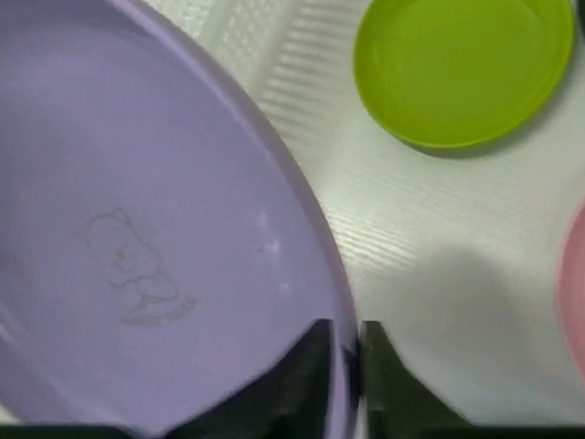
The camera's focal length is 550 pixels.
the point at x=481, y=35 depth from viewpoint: 15.0 inches
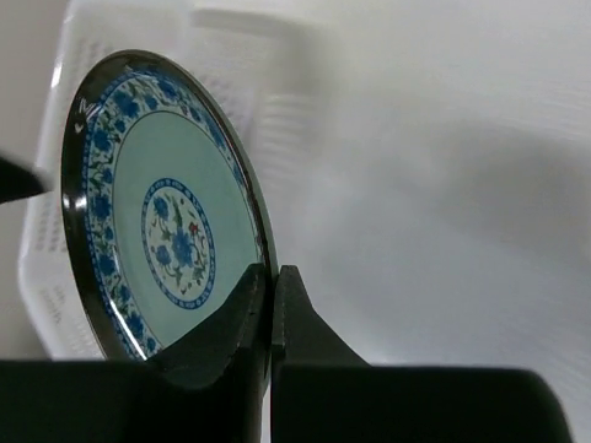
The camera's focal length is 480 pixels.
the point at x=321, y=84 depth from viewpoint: 14.8 inches
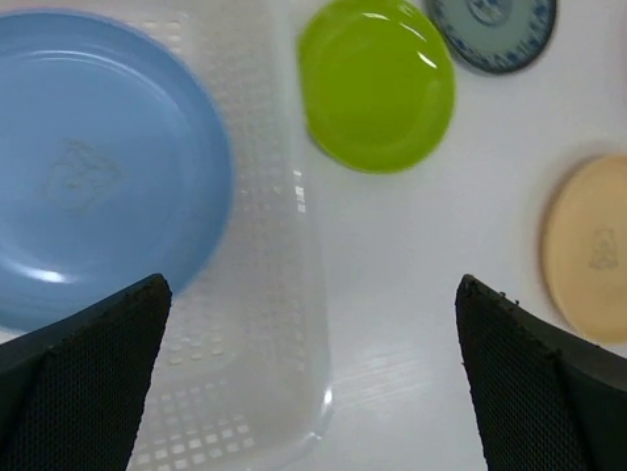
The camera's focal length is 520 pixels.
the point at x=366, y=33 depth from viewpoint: 16.9 inches
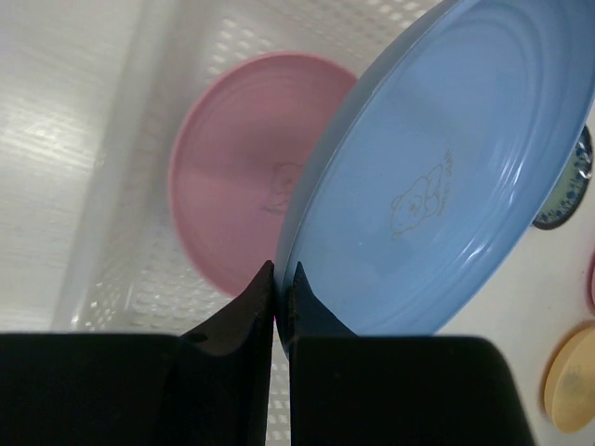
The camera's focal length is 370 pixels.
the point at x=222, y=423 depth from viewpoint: 2.2 inches
